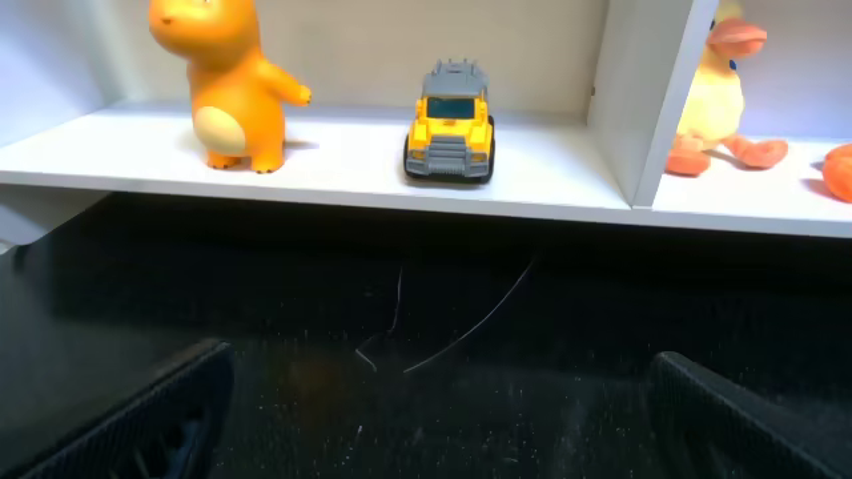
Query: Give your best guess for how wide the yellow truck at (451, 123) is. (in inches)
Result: About 2.1 inches, judging by the image.
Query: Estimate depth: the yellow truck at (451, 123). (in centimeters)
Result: 28.8 centimeters, roughly.
